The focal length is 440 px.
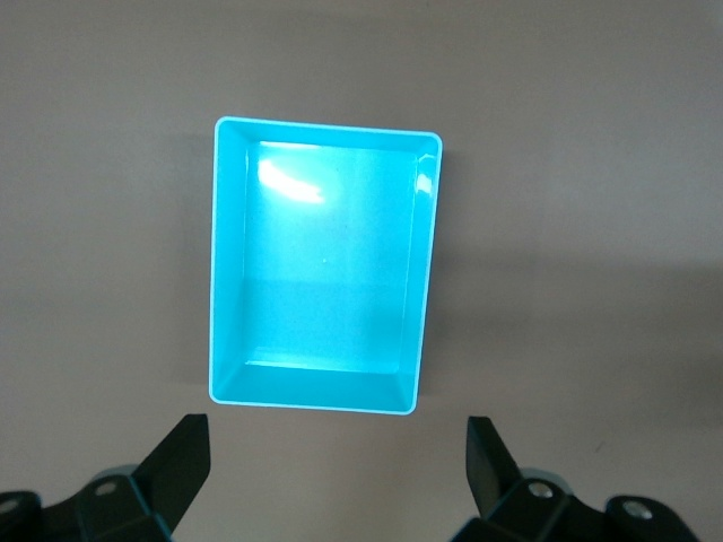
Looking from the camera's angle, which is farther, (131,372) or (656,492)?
(656,492)

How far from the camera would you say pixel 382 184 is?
57.1cm

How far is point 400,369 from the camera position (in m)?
0.599

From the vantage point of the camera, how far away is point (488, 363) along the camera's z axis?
2.015 feet

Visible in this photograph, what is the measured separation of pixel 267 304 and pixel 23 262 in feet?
1.068

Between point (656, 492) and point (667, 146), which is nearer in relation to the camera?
point (667, 146)

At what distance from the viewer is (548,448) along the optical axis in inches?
25.13

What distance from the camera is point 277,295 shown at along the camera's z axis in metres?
0.590

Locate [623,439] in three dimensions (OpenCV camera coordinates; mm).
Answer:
(380, 242, 639)

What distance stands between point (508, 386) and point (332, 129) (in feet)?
1.390

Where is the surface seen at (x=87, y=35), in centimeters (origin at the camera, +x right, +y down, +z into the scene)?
(-34.0, -29.4, 53.1)

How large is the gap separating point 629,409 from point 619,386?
40 mm

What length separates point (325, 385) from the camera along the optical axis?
1.853 feet

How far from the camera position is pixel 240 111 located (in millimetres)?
551

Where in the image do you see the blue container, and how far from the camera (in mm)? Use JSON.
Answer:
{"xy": [322, 272], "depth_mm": 587}

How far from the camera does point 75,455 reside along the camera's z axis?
62.1 cm

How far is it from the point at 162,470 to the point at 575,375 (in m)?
0.623

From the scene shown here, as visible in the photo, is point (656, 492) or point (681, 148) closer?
point (681, 148)
